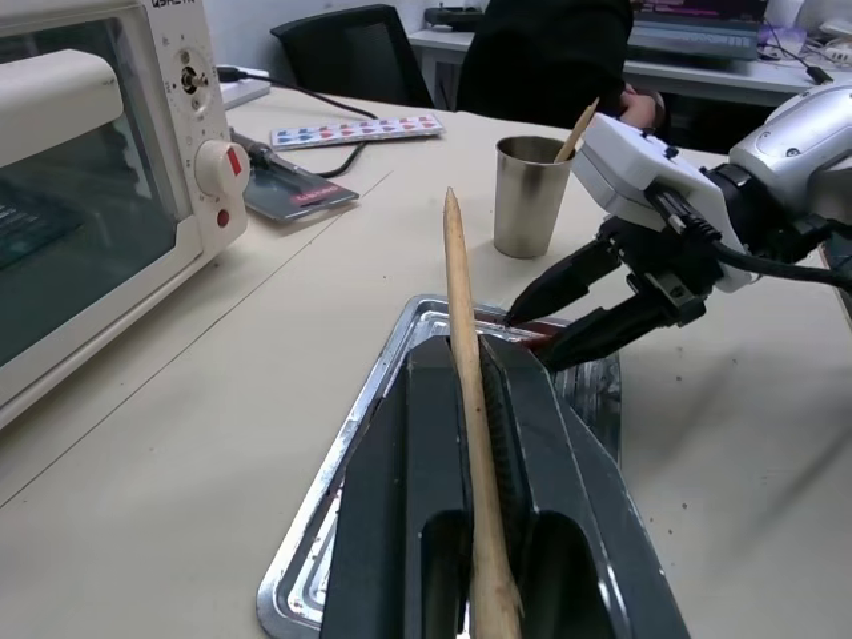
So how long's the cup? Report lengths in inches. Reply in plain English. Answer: The longest side of the cup is approximately 4.3 inches.
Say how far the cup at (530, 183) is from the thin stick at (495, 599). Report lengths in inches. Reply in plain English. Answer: The Euclidean distance from the cup at (530, 183) to the thin stick at (495, 599) measures 15.4 inches.
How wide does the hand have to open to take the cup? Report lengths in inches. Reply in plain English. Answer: The cup is approximately 2.1 inches in width.
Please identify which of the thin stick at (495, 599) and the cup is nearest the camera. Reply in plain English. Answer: Comparing how far the thin stick at (495, 599) and the cup are from the camera, the nearer is the thin stick.
